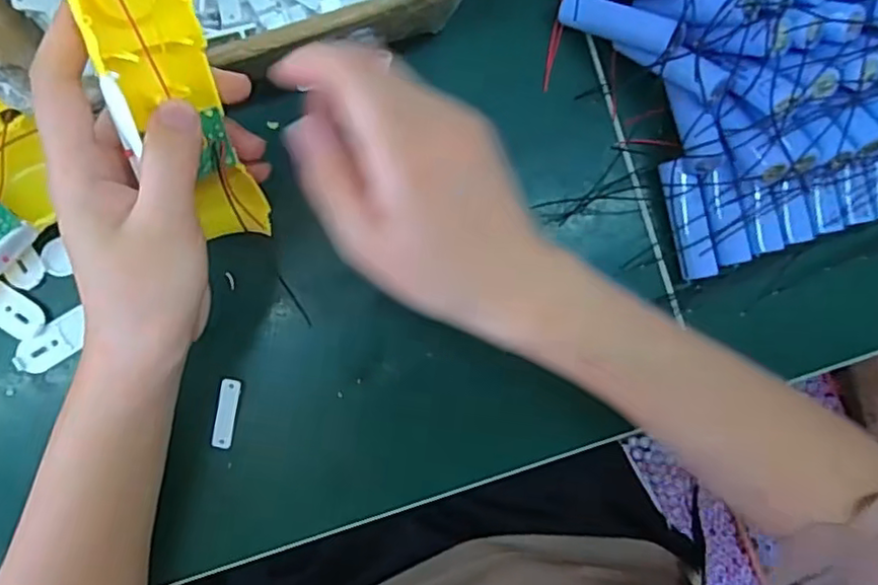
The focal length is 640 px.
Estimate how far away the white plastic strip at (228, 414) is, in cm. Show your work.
Opposite edges: (232, 378), (220, 449)
Real span ~ 3.8 cm
Span in the image = sqrt((232 - 220)**2 + (449 - 378)**2) = 72 px
Distance = focal length * real span / span in the image = 640 * 3.8 / 72 = 33.8 cm
